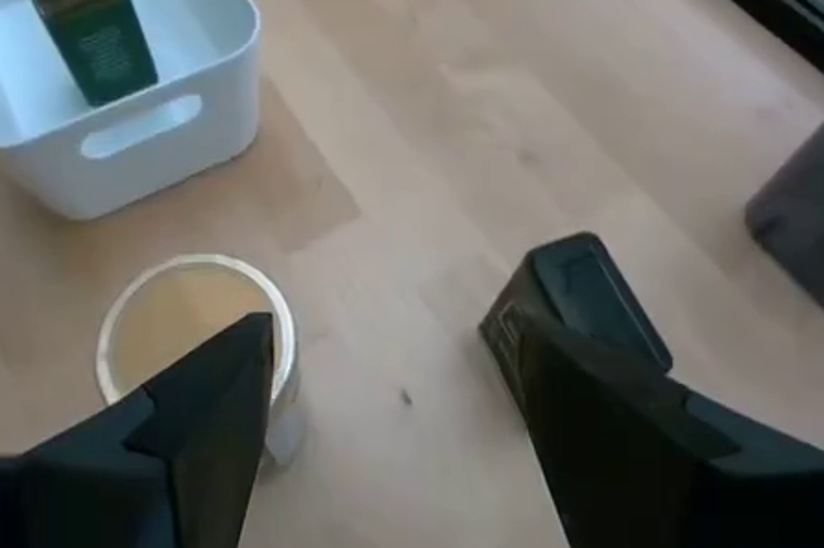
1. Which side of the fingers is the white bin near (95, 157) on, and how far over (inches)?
5 in left.
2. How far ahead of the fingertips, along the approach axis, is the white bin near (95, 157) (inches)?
~7 in.
